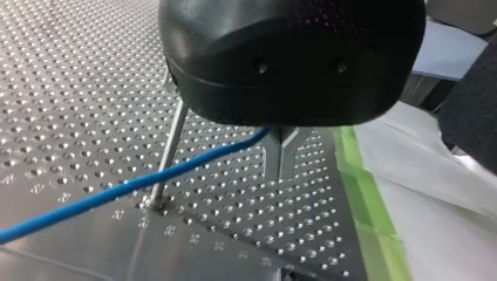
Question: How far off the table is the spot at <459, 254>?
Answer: 0.0 cm

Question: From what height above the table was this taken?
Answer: 20.6 cm

